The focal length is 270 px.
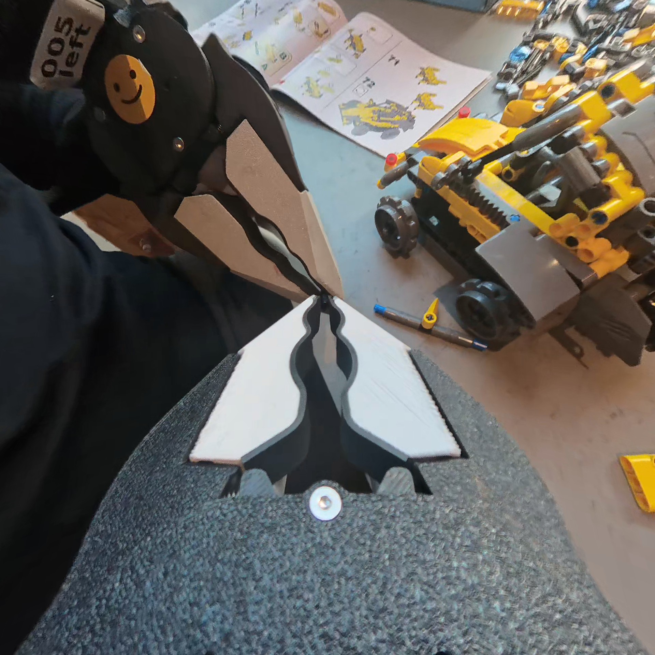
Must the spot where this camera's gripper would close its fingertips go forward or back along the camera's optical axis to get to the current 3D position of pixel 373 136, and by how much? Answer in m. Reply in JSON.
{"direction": "forward", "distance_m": 0.094}

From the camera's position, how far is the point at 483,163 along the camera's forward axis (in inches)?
5.50

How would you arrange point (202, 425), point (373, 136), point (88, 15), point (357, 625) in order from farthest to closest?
1. point (373, 136)
2. point (88, 15)
3. point (202, 425)
4. point (357, 625)

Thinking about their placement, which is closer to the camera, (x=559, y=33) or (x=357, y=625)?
(x=357, y=625)

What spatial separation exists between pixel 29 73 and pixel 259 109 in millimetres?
83

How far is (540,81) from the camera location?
0.777 ft

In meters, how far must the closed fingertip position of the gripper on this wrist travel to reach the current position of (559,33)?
0.346

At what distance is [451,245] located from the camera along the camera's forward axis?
17.2cm

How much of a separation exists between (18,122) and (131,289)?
152mm

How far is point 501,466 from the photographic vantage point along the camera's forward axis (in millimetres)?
62

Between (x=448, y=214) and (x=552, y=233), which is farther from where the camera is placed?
(x=448, y=214)

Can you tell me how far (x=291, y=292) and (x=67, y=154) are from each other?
0.869ft

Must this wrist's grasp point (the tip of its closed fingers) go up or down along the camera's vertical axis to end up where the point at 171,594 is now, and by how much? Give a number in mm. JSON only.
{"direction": "down", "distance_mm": 54}

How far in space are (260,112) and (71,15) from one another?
70 mm

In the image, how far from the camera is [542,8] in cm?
26.0

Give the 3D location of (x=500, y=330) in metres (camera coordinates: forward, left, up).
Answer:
(0.145, -0.092, -0.002)

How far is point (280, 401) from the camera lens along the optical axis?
3.04 inches

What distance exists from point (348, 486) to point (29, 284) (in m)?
0.225

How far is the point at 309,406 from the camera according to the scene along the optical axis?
0.583 feet

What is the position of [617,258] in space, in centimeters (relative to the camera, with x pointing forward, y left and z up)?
(12.0, -12.6, 3.0)

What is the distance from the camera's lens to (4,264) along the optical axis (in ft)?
0.526

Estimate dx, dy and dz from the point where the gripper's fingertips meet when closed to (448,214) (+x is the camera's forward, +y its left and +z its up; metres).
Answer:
(0.022, -0.078, 0.058)

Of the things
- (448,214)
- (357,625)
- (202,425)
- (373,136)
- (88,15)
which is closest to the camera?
(357,625)

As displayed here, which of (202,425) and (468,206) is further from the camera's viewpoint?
(468,206)

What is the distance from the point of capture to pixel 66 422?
0.528 feet

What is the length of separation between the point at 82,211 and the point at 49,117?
0.797 meters

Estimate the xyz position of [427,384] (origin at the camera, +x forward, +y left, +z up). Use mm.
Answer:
(84, -30, -17)
